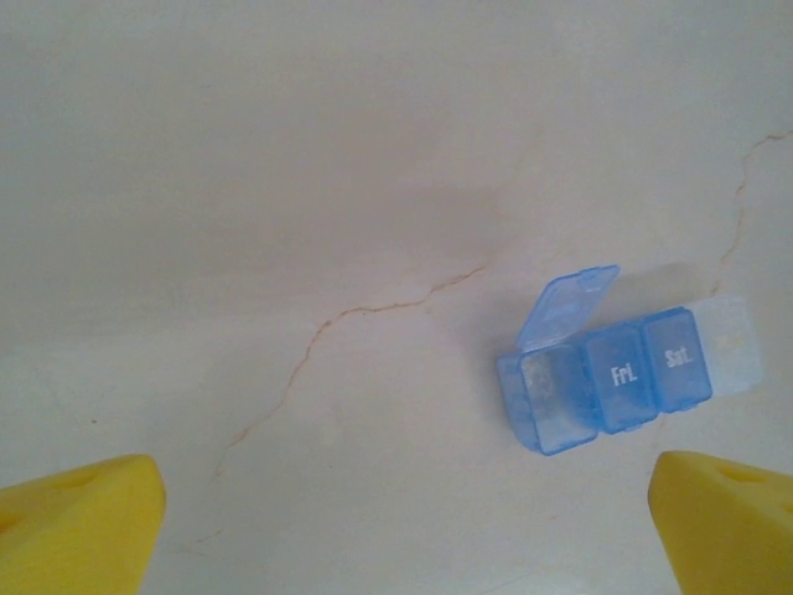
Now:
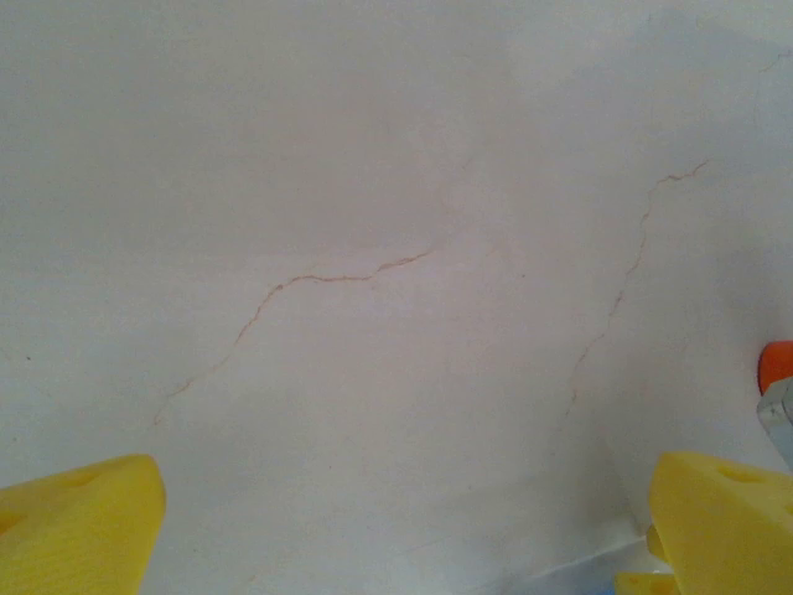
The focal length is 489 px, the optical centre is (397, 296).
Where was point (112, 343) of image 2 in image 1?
[169, 399]
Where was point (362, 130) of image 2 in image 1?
[399, 145]
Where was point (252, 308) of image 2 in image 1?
[302, 348]
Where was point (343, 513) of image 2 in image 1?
[417, 552]
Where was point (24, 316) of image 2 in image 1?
[88, 381]
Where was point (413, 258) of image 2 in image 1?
[467, 274]
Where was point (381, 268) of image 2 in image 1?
[433, 289]
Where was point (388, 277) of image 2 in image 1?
[442, 297]
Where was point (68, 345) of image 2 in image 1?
[130, 405]
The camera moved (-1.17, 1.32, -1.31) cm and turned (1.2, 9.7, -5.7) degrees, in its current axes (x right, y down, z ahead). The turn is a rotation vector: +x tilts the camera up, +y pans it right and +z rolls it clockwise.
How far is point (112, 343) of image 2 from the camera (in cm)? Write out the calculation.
Match in image 1: (169, 399)
Lens distortion: small
With the camera's turn undone = (169, 399) rotated by (-1.2, -9.7, 5.7) degrees = (46, 391)
Parallax in x = 46 - 112 = -66 px
Pixels from centre = 46 - 397 = -351 px
Depth = (focal length * move right - pixels from centre * move ahead) / parallax = (489 * (-1.17) - (-351) * (-1.31)) / (-66) = (-572.13 - 459.81) / (-66) = -1031.94 / (-66) = 15.6 cm
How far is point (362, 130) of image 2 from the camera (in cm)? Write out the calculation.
Match in image 1: (399, 145)
Lens distortion: small
With the camera's turn undone = (399, 145) rotated by (-1.2, -9.7, 5.7) degrees = (331, 151)
Parallax in x = 331 - 362 = -31 px
Pixels from centre = 331 - 397 = -66 px
Depth = (focal length * move right - pixels from centre * move ahead) / parallax = (489 * (-1.17) - (-66) * (-1.31)) / (-31) = (-572.13 - 86.46) / (-31) = -658.59 / (-31) = 21.2 cm
